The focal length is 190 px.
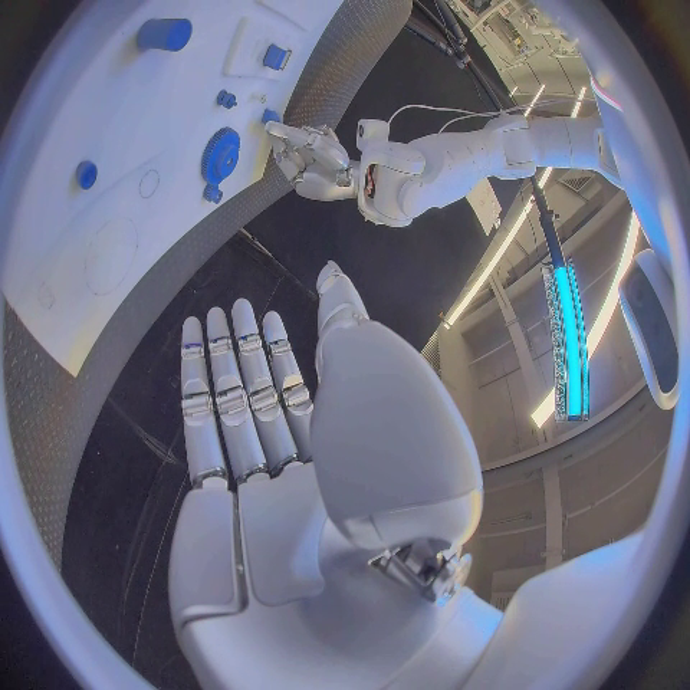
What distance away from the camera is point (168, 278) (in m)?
0.21

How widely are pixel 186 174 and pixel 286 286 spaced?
89.2 centimetres

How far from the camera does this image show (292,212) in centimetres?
91.7

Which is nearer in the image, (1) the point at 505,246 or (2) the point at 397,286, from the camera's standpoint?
(2) the point at 397,286

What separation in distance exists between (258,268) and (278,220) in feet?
0.77

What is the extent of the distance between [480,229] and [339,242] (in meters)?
0.88

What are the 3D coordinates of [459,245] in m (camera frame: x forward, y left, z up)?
(0.974, -0.724, 0.478)

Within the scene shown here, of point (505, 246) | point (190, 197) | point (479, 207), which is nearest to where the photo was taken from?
point (190, 197)

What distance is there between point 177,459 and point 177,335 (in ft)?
1.23

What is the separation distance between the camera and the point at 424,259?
102.0 centimetres

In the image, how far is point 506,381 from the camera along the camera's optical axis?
2.12m

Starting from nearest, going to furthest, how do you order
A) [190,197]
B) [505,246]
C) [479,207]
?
[190,197]
[479,207]
[505,246]

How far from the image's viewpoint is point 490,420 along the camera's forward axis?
217.7cm

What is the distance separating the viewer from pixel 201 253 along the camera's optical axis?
0.907ft

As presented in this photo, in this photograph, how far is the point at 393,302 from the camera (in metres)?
1.13

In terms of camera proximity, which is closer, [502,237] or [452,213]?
[452,213]

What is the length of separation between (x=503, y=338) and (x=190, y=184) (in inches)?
126.81

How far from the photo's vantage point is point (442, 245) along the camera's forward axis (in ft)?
3.22

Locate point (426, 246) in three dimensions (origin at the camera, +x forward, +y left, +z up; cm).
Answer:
(99.0, -50.1, 44.9)

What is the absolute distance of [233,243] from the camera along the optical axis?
85.4 centimetres

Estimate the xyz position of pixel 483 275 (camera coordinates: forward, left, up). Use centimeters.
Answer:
(199.8, -184.1, 70.5)

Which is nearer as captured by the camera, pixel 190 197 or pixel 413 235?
pixel 190 197

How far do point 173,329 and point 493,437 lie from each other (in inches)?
130.25
